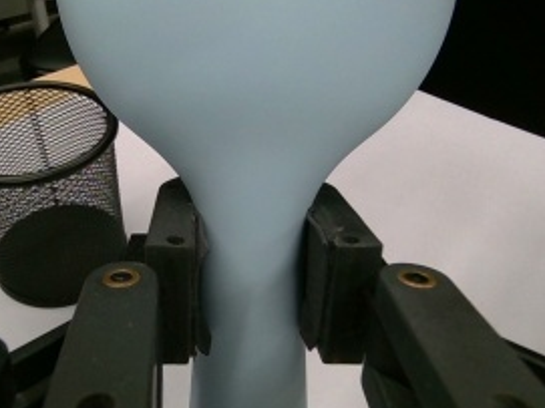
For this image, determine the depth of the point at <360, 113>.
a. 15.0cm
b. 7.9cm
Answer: b
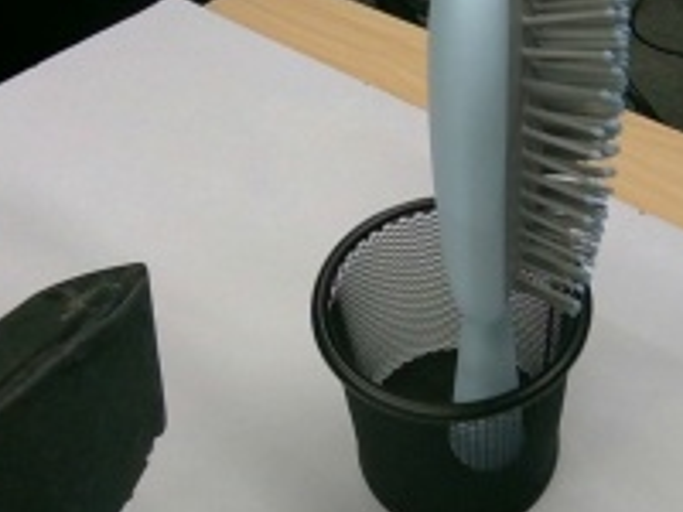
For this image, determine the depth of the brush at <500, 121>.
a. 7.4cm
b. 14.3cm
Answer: b
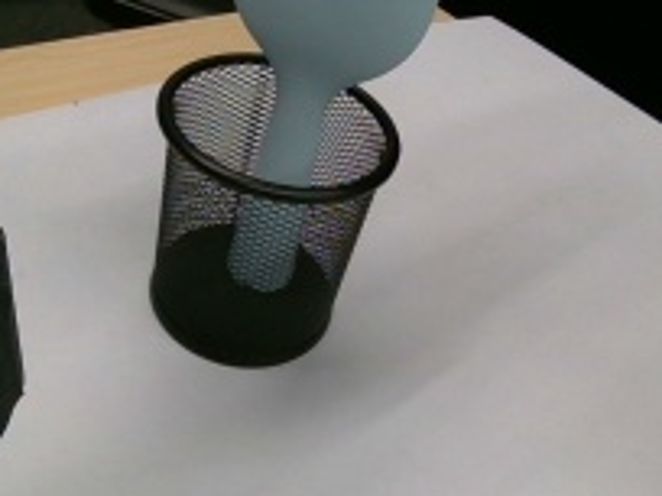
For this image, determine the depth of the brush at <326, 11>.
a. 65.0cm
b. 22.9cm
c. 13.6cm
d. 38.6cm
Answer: b
